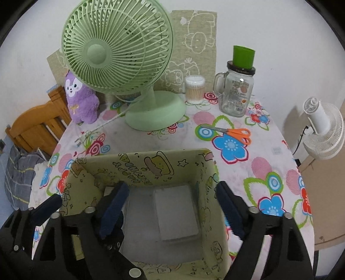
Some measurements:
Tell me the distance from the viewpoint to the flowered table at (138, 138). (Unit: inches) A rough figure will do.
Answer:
About 12 inches.
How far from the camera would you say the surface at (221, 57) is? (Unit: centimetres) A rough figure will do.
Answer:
32 centimetres or so.
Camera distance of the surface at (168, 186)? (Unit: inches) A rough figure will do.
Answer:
The surface at (168, 186) sits about 8 inches away.
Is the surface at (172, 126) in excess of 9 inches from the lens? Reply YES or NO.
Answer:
YES
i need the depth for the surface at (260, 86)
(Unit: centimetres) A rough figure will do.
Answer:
It's roughly 38 centimetres from the lens.
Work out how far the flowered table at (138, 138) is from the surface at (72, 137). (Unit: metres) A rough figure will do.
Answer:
Looks like 0.25 metres.
